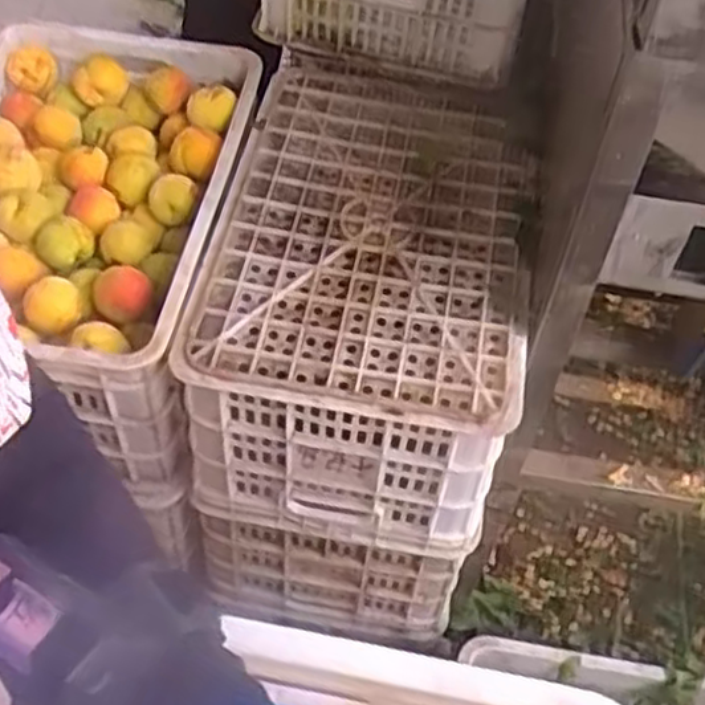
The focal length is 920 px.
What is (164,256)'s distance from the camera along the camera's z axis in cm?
102.8

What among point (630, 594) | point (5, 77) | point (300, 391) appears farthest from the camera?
point (630, 594)

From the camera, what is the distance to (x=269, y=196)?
1.038 metres

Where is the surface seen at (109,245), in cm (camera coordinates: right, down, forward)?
(-27.7, -12.2, 104.2)

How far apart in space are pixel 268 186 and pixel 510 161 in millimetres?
287

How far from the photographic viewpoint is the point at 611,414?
172.1 centimetres

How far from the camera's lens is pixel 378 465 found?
3.141ft

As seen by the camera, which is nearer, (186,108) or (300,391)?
(300,391)

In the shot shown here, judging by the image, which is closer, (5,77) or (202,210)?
(202,210)

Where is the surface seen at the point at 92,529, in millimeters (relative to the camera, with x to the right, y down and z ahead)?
(-96, 65, 343)

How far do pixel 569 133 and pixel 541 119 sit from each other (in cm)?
5.0

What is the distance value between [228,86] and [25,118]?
270mm

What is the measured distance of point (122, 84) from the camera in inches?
47.39

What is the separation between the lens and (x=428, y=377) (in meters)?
0.902

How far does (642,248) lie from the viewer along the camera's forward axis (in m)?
0.852

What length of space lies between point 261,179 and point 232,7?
0.361 metres

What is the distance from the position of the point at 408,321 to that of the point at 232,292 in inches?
7.27

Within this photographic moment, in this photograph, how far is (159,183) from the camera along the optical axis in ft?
3.542

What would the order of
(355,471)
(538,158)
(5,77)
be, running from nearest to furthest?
(355,471)
(538,158)
(5,77)

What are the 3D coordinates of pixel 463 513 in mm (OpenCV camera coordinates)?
(121, 176, 1009)

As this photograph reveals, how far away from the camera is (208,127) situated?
1.116 m

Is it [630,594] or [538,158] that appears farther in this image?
[630,594]

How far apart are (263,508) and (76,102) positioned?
1.939 ft
